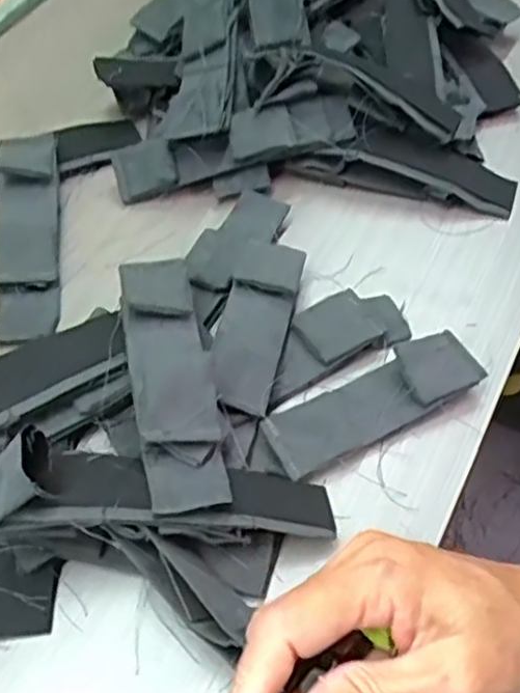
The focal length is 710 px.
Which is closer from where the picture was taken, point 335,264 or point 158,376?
point 158,376

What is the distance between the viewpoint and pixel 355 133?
0.592 metres

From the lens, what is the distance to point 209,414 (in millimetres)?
415

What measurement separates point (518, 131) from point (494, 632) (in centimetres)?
51.4

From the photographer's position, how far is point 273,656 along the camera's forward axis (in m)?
0.212

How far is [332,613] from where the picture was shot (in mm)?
216

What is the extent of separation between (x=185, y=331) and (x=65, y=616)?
0.620ft

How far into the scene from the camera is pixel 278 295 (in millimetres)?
508

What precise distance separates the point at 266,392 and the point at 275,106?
26.7 cm

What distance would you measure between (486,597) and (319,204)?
434mm

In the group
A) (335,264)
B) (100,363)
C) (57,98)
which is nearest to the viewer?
(100,363)

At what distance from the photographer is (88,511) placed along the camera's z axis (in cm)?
37.1

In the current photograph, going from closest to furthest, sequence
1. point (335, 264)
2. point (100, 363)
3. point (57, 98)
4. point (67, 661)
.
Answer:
point (67, 661)
point (100, 363)
point (335, 264)
point (57, 98)

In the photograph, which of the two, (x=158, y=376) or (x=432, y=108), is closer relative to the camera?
(x=158, y=376)

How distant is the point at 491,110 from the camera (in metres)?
0.637

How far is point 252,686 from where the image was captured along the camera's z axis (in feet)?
0.692

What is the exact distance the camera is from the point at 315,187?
616 mm

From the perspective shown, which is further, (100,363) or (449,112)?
(449,112)

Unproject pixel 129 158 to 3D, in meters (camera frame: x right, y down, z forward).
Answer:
(-0.108, -0.155, 0.612)

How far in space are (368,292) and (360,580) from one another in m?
0.351

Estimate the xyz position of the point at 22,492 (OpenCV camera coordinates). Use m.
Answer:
(-0.119, 0.073, 0.355)

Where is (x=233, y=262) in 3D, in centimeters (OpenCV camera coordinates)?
(-2.0, -6.1, 53.3)

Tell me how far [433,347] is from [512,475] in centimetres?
84.0
